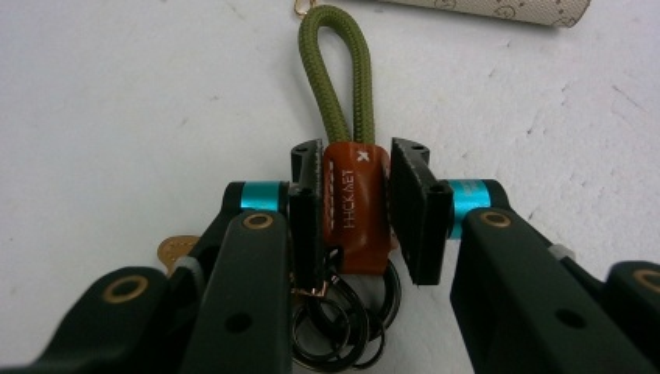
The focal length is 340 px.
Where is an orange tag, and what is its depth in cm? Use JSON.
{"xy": [355, 161], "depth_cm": 9.5}
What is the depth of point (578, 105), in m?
0.128
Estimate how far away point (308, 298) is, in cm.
8.7
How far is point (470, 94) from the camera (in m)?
0.129
